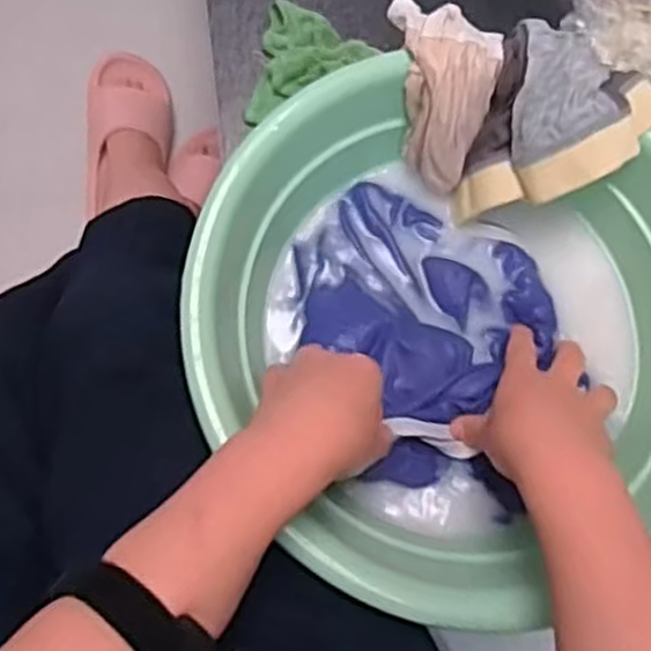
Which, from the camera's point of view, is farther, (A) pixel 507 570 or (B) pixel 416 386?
(B) pixel 416 386

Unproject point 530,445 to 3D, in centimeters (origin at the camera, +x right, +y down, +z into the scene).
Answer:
(10.8, 6.0, 46.3)

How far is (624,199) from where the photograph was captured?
0.581 metres

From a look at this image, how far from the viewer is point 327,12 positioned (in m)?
0.691

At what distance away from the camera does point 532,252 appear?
636mm

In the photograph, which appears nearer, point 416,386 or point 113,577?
point 113,577

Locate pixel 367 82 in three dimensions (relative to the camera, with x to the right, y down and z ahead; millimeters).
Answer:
(28, -165, 549)

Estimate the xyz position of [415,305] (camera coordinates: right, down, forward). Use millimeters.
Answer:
(64, -17, 608)

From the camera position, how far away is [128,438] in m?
0.550

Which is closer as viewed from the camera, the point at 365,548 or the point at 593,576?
the point at 593,576

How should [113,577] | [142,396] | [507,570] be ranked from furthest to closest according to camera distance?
[142,396] > [507,570] > [113,577]

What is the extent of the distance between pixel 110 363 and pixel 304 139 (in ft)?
0.668

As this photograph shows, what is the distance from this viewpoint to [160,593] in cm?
37.7

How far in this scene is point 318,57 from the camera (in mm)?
652

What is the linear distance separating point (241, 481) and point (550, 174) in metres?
0.290

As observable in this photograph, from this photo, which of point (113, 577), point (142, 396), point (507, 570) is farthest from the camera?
point (142, 396)

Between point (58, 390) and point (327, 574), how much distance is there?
224mm

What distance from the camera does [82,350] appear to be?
0.604 meters

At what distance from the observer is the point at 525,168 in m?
0.557

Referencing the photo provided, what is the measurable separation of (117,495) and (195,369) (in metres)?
0.095

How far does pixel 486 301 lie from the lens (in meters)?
0.611

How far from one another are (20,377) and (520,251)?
0.367m

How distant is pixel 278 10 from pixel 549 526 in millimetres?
456
